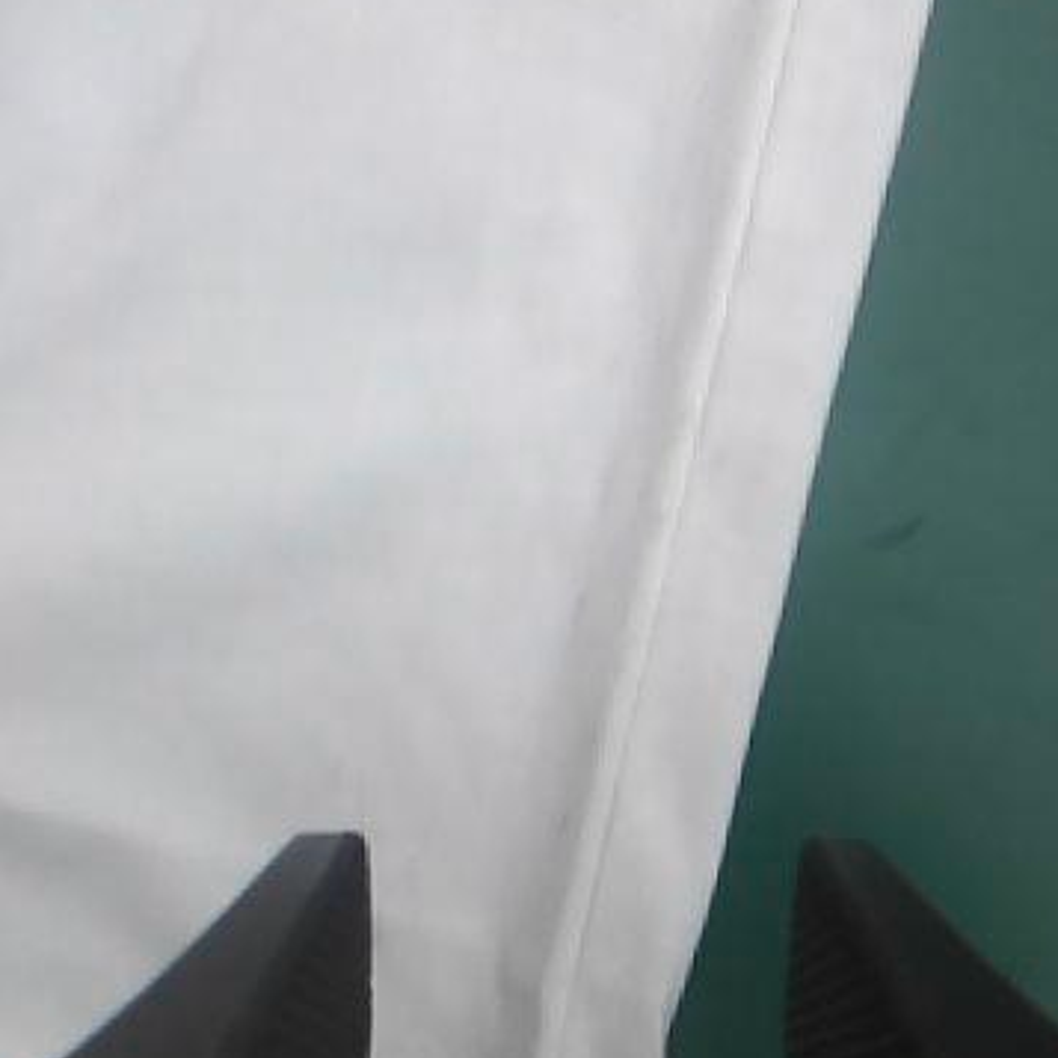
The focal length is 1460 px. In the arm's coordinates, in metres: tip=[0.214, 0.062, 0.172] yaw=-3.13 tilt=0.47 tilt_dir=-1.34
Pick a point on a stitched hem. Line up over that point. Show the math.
Stitched hem: at (718, 540)
Where the gripper would land: (633, 837)
Offset right in the image ≈ 0.011 m
Offset up in the image ≈ 0.042 m
Image right, in the arm's axes = (cos(yaw), sin(yaw)) = (cos(-3.13), sin(-3.13)) = (-1.000, -0.012)
Image up, in the arm's axes = (-sin(yaw), cos(yaw)) = (0.012, -1.000)
Move = offset right × image right + offset up × image up = 0.011 × (-1.000, -0.012) + 0.042 × (0.012, -1.000) = (-0.010, -0.042) m
Goal = tip + move = (0.214, 0.062) + (-0.010, -0.042) = (0.204, 0.020) m
Length of the move = √((-0.010)² + (-0.042)²) = 0.043 m
Lined up already (within 0.02 m)? 0.043 ≥ 0.02, so no
